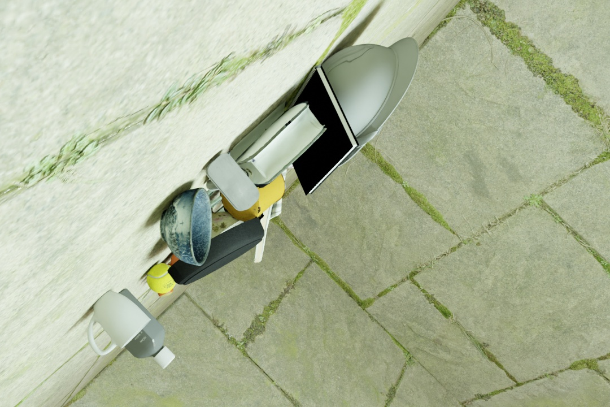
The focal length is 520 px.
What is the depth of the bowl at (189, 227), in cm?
76.7
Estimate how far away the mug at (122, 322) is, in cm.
93.5
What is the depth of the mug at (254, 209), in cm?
103.8
